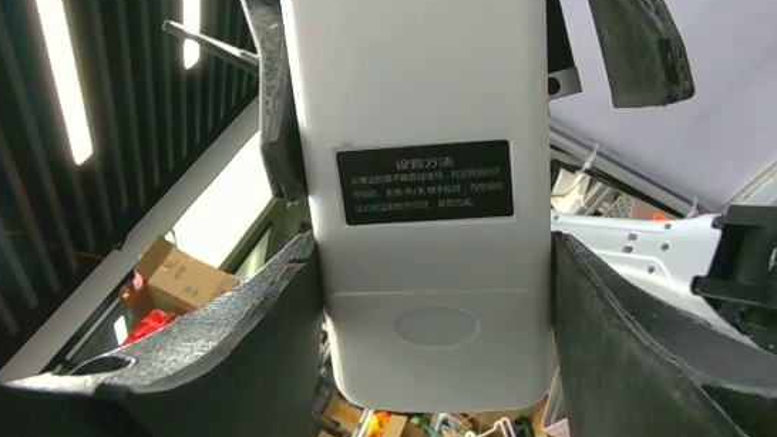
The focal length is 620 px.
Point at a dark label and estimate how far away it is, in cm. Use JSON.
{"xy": [446, 180], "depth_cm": 13.0}
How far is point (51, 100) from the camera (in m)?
3.071
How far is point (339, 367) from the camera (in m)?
0.144
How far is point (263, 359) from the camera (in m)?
0.091
